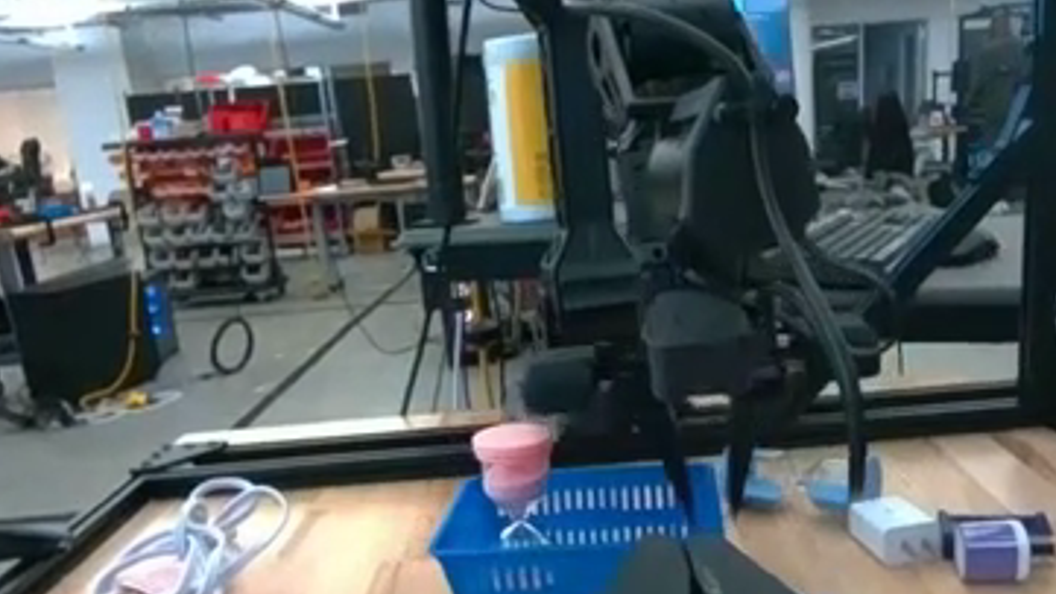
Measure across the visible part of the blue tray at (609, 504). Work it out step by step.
Actual span ~ 16.6 cm
Edge pixels: (435, 556), (720, 509)
Span in the image = sqrt((720 - 435)**2 + (556 - 509)**2) = 289 px
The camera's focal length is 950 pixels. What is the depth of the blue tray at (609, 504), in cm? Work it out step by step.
Depth = focal length * actual span / span in the image = 950 * 16.6 / 289 = 54.6 cm
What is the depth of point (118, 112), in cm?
468.6
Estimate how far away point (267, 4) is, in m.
4.615
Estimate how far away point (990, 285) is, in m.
0.949
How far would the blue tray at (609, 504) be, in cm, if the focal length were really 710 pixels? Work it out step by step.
Depth = focal length * actual span / span in the image = 710 * 16.6 / 289 = 40.8 cm
